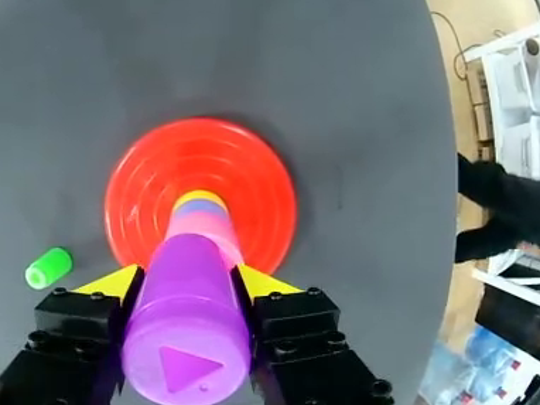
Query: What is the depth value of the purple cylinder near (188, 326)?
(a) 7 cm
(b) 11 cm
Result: a
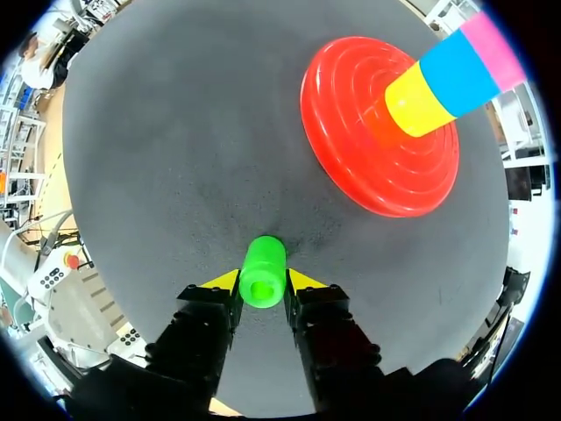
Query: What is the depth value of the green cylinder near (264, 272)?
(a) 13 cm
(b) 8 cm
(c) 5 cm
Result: b
